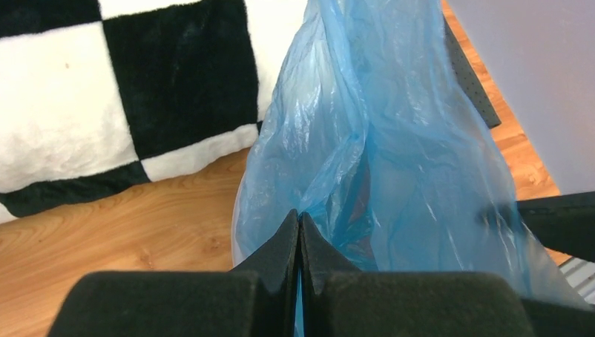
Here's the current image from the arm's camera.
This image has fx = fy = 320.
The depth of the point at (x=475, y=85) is 66.1 cm.
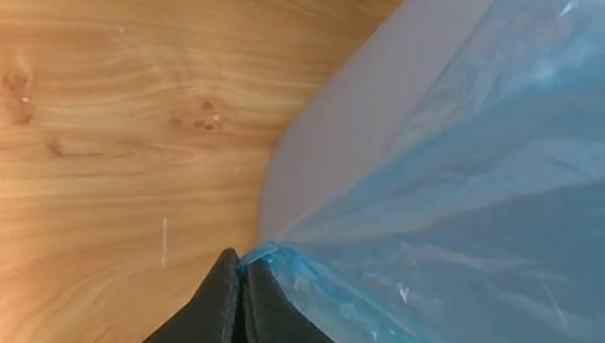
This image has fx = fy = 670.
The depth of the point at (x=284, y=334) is 9.7 cm.
